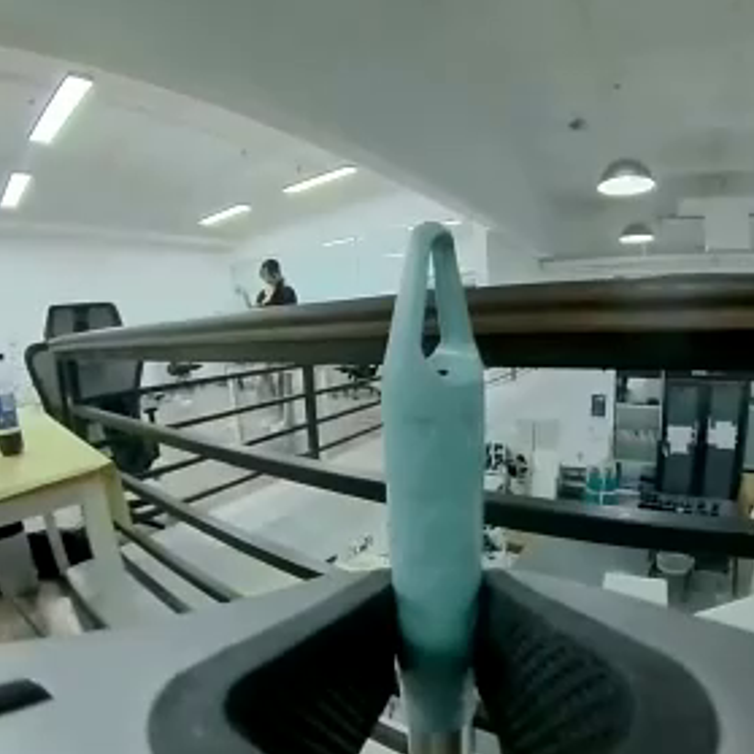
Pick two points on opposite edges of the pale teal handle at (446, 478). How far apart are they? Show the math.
Actual size ≈ 2.1 cm
Opposite edges: (387, 478), (482, 478)
Size in pixels = 482 - 387 = 95 px
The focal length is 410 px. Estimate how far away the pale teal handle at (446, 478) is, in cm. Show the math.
Depth = focal length · actual size / size in pixels = 410 · 2.1 / 95 = 9.1 cm
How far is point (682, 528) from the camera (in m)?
0.339
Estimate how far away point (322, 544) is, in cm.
212.6
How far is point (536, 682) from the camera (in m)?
0.077
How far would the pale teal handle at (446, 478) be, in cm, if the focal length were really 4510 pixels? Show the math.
Depth = focal length · actual size / size in pixels = 4510 · 2.1 / 95 = 99.7 cm
